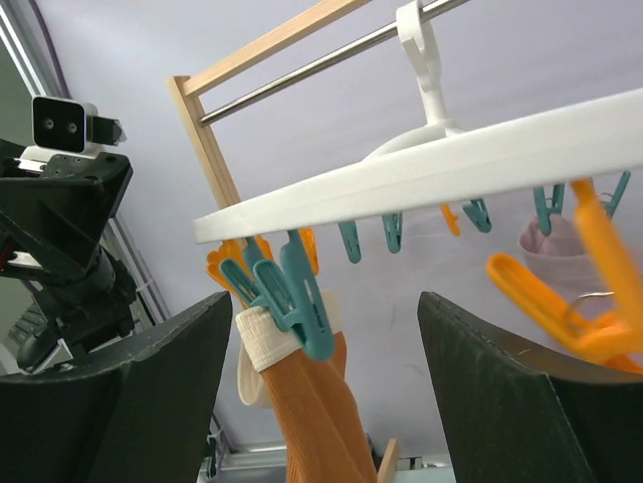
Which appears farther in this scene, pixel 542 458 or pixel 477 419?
pixel 477 419

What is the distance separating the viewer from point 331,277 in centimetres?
61.7

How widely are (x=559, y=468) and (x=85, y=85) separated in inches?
31.09

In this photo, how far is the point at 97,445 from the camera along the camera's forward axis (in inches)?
2.77

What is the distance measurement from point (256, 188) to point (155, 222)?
22.2 cm

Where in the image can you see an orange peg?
(548, 292)

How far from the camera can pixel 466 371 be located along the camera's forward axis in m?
0.10

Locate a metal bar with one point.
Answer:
[332,55]

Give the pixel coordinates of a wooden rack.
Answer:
(206, 141)

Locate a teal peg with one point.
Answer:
(293, 294)

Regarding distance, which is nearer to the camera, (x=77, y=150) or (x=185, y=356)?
(x=185, y=356)

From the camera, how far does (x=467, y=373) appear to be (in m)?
0.10

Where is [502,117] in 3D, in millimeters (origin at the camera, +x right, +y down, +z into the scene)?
(216, -155, 477)

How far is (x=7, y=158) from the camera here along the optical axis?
0.28 metres

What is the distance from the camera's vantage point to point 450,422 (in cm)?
11.9

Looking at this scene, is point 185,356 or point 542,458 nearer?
point 542,458

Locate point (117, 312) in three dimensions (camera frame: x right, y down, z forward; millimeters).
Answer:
(-223, 73, 416)

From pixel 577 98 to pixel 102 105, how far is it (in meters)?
0.70

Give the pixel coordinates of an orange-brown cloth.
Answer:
(311, 413)

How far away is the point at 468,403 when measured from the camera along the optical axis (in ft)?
0.35

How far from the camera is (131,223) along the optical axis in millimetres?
715

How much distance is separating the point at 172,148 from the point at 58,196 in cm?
43.5
